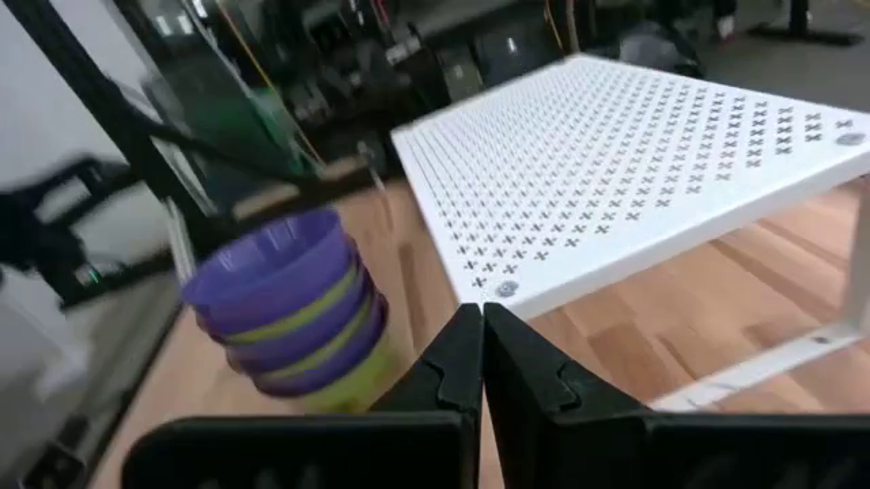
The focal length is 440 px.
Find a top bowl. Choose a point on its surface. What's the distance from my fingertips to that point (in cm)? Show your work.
Where the fingertips would meet: at (484, 320), depth ≈ 10.9 cm
Top bowl: at (273, 279), depth ≈ 26.4 cm
Ahead = object depth - fingertip depth = 26.4 - 10.9 = 15.5 cm
Right of the fingertips ≈ -11.1 cm
Down from the fingertips ≈ 0.2 cm
Straight-line distance = √(ahead² + right² + down²) = √(15.5² + (-11.1)² + 0.2²) = 19.1 cm
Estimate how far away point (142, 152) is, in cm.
65.4
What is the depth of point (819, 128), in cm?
21.3
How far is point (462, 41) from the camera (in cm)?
107.8
